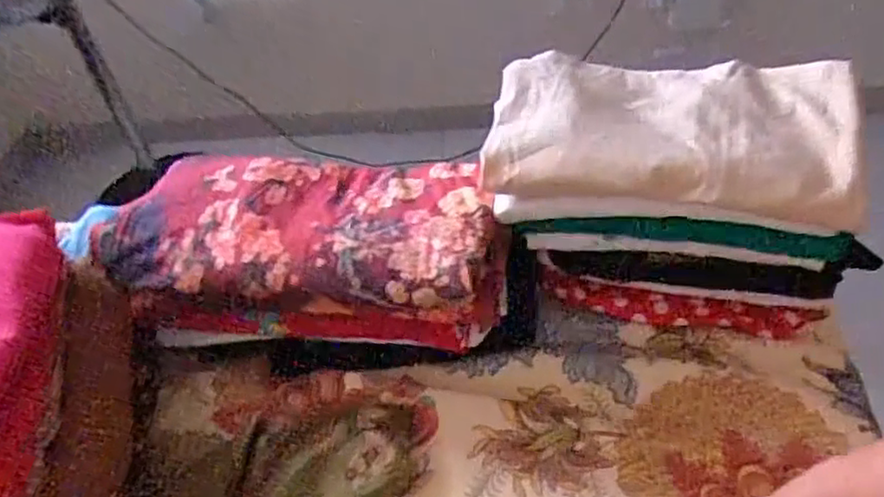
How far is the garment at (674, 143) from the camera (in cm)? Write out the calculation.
Edges: (493, 112), (864, 148)
Real size ≈ 29.1 cm
Size in the image = √((864 - 493)² + (148 - 112)²) = 373 px
Focal length ≈ 690 px
Depth = focal length · real size / size in the image = 690 · 29.1 / 373 = 53.8 cm
